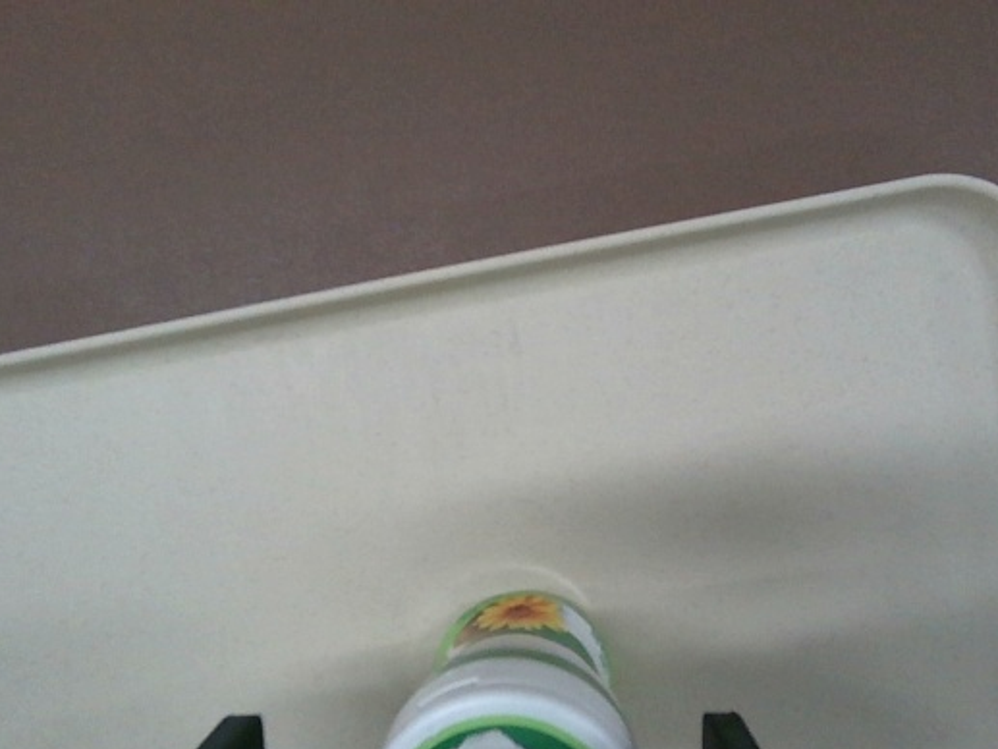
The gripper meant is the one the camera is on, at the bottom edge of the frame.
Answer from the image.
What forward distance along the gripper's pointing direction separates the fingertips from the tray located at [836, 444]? 0.068m or so.
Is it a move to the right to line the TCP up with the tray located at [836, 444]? yes
